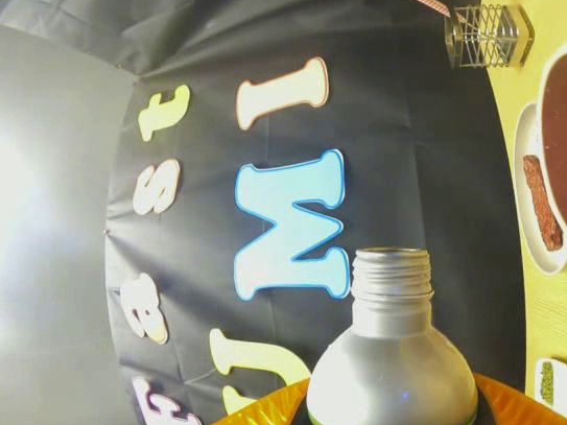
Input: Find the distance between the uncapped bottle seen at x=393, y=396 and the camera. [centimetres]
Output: 8.5 cm
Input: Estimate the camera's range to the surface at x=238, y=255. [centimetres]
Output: 76.7 cm
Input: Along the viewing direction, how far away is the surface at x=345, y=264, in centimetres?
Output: 62.7 cm
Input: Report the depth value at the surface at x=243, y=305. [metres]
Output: 0.739 m
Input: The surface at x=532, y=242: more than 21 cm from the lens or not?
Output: yes
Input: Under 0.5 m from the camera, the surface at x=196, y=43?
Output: no
